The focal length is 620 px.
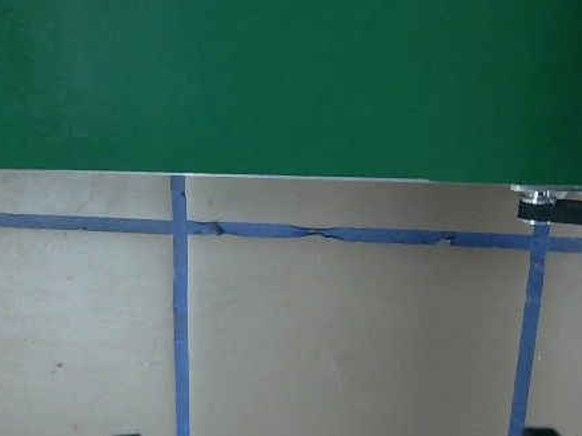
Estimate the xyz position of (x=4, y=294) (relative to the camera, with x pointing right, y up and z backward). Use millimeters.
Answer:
(-210, -56, -449)

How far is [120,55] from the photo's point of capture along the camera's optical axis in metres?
0.331

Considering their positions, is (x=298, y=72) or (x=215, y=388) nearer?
(x=298, y=72)

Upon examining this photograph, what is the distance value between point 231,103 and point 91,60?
0.261 ft

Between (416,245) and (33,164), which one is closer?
(33,164)

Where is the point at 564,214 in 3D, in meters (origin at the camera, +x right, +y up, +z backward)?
(0.156, 0.002, -0.353)

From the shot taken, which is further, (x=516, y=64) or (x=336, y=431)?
(x=336, y=431)

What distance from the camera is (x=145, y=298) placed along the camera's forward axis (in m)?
0.440

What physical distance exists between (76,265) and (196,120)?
17.0cm

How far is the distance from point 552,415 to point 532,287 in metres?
0.096

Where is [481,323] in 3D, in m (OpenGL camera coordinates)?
(0.130, -0.072, -0.420)

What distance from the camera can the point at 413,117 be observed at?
1.064ft

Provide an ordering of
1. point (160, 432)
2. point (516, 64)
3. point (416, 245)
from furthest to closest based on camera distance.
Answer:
point (160, 432) → point (416, 245) → point (516, 64)

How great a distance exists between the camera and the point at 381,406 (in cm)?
44.1

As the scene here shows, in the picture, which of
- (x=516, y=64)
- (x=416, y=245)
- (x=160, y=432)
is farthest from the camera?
(x=160, y=432)

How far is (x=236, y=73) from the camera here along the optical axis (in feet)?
1.074

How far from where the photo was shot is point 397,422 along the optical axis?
44.3cm

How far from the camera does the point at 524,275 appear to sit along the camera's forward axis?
41.0 cm

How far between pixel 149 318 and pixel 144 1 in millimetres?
223

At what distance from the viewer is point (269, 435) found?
1.494 ft

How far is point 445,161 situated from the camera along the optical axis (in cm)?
32.7

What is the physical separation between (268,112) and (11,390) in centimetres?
30.9

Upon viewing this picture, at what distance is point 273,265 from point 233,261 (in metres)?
0.028
